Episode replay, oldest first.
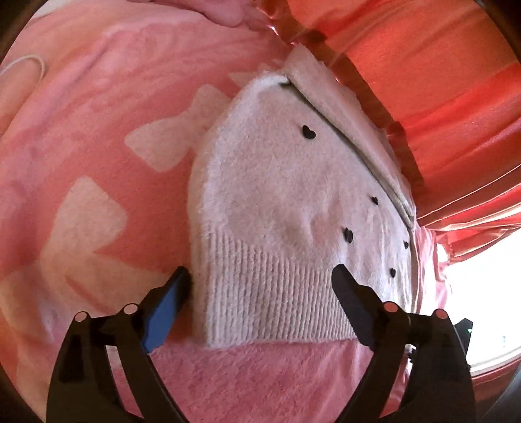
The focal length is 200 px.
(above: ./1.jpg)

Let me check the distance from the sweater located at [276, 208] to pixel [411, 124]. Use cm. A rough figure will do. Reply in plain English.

Around 51cm.

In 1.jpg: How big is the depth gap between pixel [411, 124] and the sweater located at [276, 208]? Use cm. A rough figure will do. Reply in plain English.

Roughly 24cm farther from the camera.

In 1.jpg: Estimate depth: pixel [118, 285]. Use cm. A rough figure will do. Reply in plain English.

The camera is 9cm from pixel [118, 285].

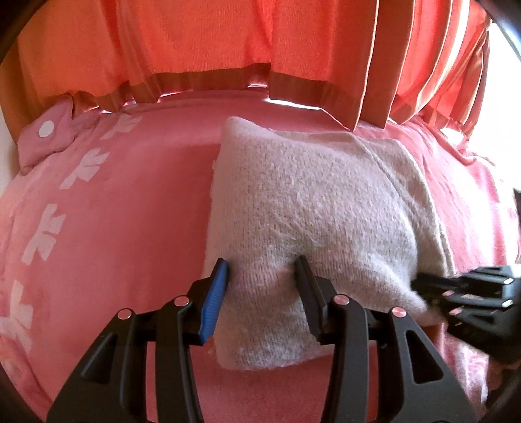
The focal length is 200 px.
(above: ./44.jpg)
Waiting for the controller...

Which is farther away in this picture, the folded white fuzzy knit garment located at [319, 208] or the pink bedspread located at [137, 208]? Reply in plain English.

The pink bedspread is farther.

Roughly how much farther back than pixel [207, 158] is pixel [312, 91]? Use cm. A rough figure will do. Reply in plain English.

The gap is 11cm.

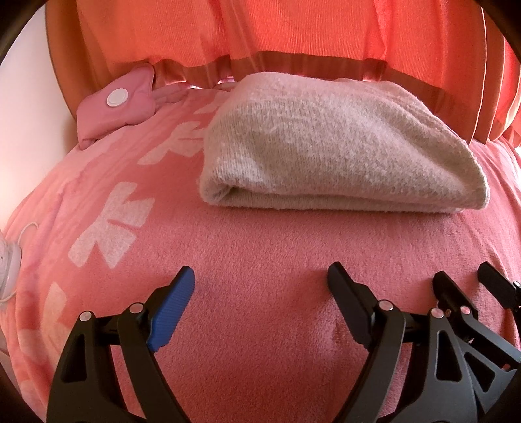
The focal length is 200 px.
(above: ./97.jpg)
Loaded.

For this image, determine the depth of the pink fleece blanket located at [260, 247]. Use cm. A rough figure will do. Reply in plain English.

The pink fleece blanket located at [260, 247] sits about 14cm away.

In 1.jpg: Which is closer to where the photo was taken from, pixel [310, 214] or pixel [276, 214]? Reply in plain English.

Pixel [276, 214] is in front.

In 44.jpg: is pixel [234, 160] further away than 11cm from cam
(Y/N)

Y.

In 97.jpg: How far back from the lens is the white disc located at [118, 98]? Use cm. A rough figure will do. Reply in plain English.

That's 28cm.

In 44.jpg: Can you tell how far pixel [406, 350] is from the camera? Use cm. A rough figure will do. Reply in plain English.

Depth: 4cm.

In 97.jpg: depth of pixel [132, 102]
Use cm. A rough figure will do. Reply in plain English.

Pixel [132, 102] sits about 30cm away.

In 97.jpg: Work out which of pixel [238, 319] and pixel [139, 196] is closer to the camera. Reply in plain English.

Pretty sure it's pixel [238, 319].

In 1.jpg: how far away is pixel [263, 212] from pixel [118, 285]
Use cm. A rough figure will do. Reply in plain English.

Approximately 11cm.

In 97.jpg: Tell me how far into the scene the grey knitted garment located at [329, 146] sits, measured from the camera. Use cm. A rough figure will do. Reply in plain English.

Maybe 12cm.

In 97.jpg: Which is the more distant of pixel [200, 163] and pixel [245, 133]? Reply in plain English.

That's pixel [200, 163].

